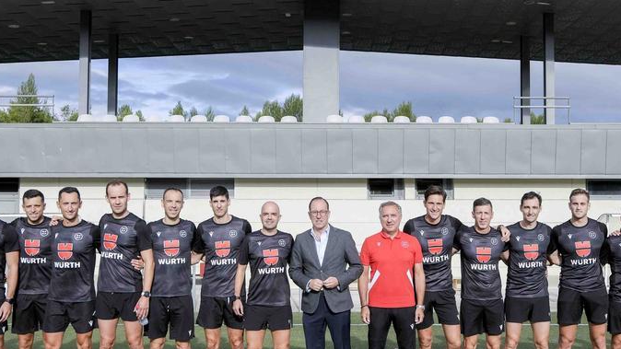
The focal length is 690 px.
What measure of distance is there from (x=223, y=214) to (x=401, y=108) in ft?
149

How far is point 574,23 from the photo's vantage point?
20.0 meters

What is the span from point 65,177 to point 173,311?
11387 mm

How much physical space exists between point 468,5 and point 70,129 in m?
10.6

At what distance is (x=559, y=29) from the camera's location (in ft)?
67.9

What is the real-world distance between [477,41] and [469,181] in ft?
24.9

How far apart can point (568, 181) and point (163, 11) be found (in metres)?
11.8

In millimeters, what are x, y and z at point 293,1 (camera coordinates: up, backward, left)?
(4631, -18606, 437)

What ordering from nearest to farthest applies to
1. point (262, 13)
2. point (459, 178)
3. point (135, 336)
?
point (135, 336) < point (459, 178) < point (262, 13)

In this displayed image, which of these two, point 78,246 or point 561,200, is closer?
point 78,246

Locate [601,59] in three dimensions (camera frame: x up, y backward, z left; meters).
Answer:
(4.16, -24.50, -10.51)

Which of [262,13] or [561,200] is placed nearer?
[561,200]

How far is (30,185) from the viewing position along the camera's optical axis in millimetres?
17521

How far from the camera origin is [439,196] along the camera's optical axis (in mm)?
6652

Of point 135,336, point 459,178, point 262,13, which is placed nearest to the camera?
point 135,336

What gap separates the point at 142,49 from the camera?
24.5m

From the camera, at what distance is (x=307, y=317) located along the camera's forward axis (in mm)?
6339

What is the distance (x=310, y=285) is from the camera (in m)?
6.20

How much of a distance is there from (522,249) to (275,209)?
2.43m

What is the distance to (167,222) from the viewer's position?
261 inches

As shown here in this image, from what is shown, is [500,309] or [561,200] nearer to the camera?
[500,309]

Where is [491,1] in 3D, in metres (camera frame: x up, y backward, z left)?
(4.58, -18.08, -4.79)

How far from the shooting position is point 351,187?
16.7 meters
